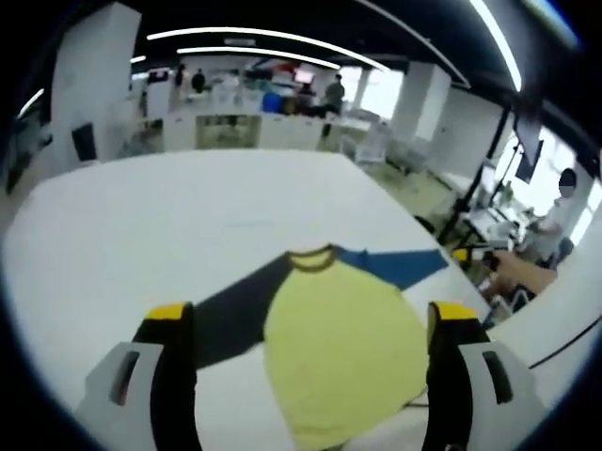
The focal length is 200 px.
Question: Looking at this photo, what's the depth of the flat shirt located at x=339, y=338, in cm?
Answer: around 33.5 centimetres

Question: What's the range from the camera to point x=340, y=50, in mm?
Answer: around 3943 millimetres

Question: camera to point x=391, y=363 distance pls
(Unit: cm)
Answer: around 29.9 centimetres

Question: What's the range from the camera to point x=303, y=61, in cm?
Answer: around 520.0 centimetres

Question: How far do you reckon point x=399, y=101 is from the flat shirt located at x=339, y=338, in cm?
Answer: around 480.9 centimetres

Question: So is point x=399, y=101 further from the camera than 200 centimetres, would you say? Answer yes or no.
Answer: yes

